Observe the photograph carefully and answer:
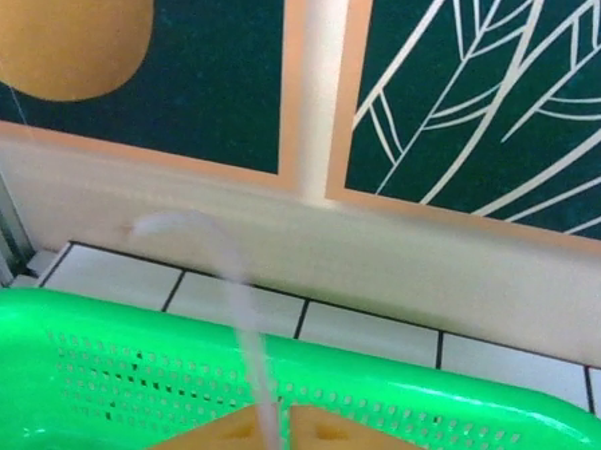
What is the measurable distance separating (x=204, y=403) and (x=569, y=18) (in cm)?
25.3

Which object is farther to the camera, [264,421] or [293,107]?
[293,107]

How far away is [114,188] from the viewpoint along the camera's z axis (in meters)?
0.371

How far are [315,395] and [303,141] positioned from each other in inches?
5.53

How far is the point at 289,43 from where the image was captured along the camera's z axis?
0.269m

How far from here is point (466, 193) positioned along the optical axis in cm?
30.4

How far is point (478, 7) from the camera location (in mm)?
236

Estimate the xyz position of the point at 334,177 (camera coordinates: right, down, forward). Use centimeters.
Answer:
(2.0, -2.8, 31.9)

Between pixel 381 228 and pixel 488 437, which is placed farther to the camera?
pixel 381 228

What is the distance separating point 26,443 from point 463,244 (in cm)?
28.6

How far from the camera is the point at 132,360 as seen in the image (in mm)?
271

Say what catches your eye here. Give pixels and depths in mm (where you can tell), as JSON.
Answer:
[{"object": "white cable", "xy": [236, 303]}, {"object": "green basket", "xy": [8, 356], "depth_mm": 270}]

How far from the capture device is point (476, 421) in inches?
9.80

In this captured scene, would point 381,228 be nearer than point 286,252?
Yes

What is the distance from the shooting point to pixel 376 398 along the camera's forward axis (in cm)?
25.4

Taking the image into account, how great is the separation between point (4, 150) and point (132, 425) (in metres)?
0.219

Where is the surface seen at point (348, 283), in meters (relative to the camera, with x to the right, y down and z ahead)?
(0.033, 0.041, 0.373)

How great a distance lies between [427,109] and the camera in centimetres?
27.5
